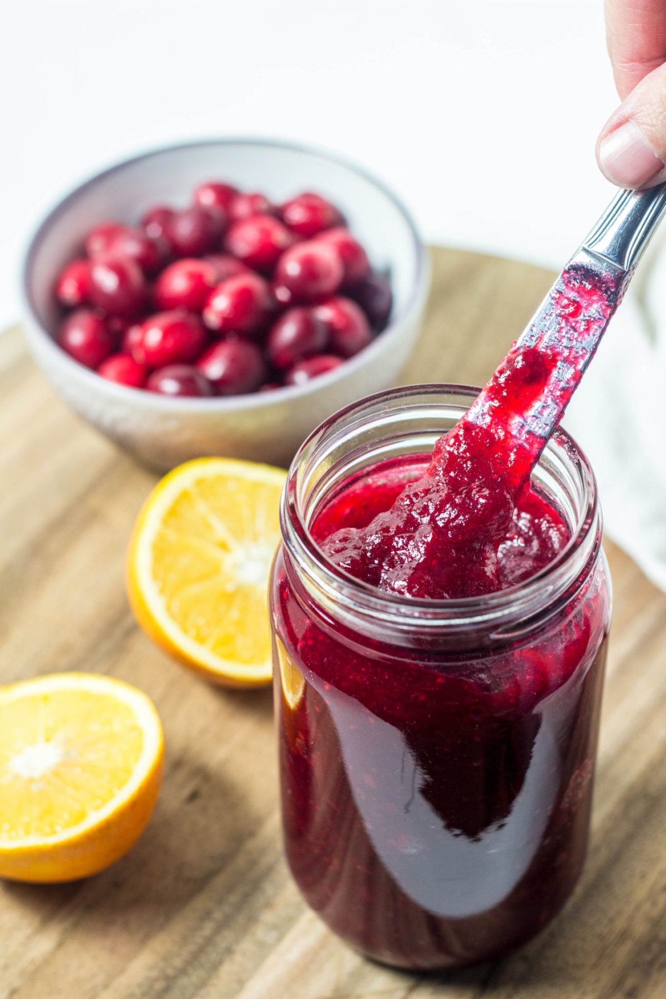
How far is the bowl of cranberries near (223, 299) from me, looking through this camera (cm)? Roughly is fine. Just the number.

49

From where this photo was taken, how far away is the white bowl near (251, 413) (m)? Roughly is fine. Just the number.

0.47

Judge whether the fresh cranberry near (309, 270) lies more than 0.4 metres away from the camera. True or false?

True

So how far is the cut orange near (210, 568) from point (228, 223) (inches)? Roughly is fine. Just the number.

5

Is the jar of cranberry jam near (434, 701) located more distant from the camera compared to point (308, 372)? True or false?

False

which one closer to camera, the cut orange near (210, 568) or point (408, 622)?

point (408, 622)

